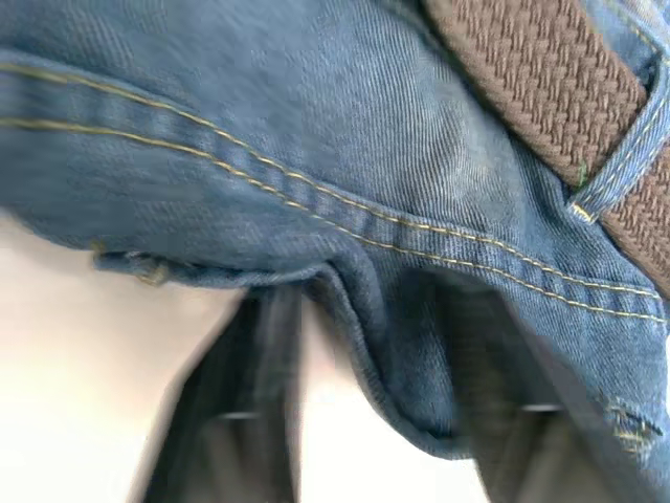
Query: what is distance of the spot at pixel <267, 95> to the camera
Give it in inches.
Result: 3.3 inches
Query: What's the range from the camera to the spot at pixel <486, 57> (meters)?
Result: 0.103 meters
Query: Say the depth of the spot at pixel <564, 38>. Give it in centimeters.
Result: 10.4 centimeters
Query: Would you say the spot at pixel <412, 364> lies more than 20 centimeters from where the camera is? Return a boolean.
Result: false
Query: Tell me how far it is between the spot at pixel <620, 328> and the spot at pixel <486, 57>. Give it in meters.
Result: 0.082 meters
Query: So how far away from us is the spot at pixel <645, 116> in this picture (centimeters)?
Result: 10.8 centimeters
